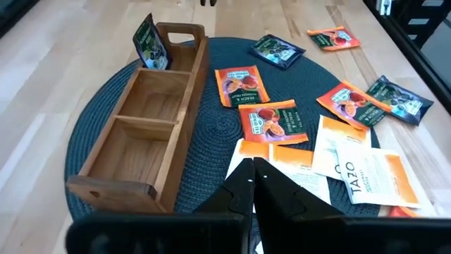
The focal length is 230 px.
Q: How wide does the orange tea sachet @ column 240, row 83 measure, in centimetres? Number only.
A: 6.5
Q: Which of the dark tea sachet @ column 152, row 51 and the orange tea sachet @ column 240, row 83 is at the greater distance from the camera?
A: orange tea sachet
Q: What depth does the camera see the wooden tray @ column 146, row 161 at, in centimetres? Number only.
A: 25.0
